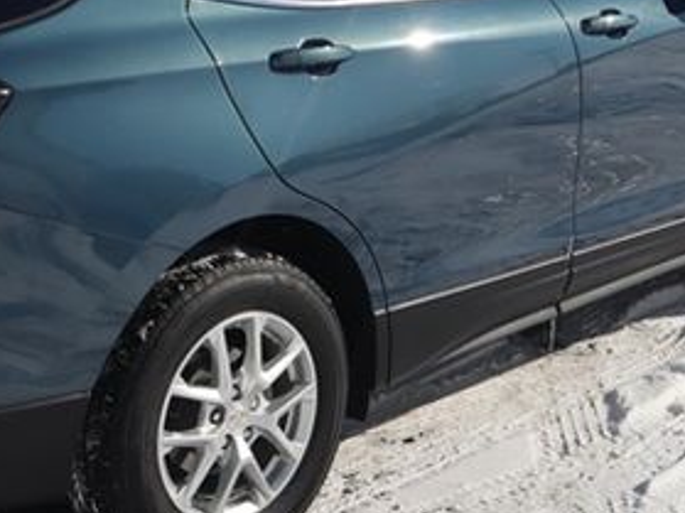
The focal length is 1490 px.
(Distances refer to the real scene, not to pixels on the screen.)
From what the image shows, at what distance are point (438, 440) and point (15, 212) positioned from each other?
1651 mm

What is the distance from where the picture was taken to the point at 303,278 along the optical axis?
11.1ft

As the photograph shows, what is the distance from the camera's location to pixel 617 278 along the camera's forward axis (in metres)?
4.35

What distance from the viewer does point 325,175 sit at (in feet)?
11.0

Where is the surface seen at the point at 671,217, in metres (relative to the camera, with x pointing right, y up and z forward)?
(0.96, 0.12, 4.45)

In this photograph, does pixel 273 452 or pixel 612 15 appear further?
pixel 612 15

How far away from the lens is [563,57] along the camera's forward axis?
12.9 feet

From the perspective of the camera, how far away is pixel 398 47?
3.53 meters

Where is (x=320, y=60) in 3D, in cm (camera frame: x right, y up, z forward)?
(-5, 44, 334)

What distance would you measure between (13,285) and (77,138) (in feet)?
1.03

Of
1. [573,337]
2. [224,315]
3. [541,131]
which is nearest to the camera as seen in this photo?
[224,315]

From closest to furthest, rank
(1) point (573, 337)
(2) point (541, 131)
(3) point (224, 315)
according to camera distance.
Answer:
(3) point (224, 315) < (2) point (541, 131) < (1) point (573, 337)

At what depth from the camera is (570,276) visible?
13.6ft

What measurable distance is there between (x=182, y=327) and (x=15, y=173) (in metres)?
0.52

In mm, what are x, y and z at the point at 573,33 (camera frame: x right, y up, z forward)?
(610, 593, 3984)

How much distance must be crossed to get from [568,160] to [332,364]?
3.06 ft

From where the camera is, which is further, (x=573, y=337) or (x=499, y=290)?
(x=573, y=337)

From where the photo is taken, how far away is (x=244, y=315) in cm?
327

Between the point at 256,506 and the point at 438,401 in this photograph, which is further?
the point at 438,401

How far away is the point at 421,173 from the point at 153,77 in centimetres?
82

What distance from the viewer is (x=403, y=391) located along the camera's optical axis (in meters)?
4.43

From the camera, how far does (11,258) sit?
286 centimetres

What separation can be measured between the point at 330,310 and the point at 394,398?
0.97 meters
